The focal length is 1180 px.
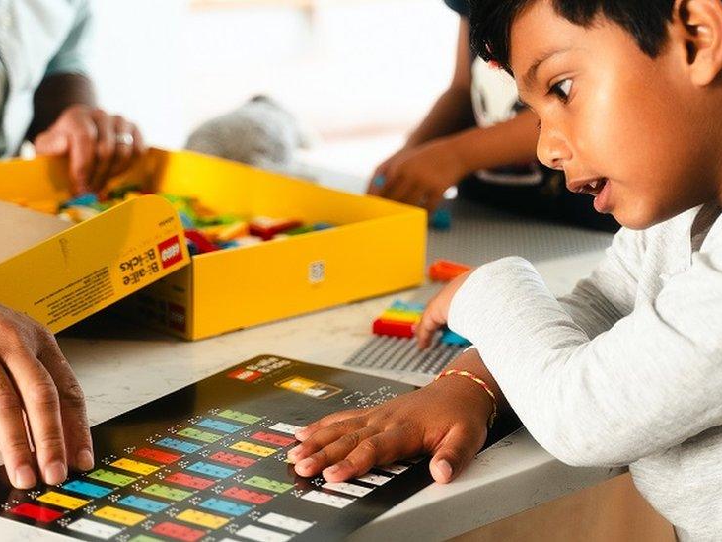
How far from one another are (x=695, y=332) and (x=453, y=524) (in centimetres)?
22

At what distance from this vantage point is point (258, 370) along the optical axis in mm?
1052

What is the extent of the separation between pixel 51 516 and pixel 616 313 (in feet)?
1.82

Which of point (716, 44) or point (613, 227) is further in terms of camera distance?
point (613, 227)

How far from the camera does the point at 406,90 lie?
17.6 ft

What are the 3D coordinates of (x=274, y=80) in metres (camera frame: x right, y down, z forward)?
(-0.36, -0.79, 4.87)

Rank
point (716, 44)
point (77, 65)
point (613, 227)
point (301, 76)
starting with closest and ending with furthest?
point (716, 44), point (613, 227), point (77, 65), point (301, 76)

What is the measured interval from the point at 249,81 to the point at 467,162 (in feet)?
10.7

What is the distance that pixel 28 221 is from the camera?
1.17m

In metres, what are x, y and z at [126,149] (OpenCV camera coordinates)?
(-0.32, -0.16, 1.60)

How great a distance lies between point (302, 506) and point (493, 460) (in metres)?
0.17

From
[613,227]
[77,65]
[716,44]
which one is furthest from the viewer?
[77,65]

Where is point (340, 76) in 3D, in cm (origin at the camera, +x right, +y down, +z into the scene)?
(-9, -85, 513)

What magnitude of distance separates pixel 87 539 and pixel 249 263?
18.5 inches

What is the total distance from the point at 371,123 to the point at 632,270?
13.5 ft

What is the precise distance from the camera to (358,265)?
4.19 ft

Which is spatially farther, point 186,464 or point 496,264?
point 496,264

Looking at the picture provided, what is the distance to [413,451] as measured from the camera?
87 cm

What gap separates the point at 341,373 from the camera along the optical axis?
1.05 meters

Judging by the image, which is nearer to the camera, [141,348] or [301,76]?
[141,348]

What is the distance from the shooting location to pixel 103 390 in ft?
3.35

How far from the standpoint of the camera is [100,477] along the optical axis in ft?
2.70

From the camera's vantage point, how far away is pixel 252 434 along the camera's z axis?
90 cm
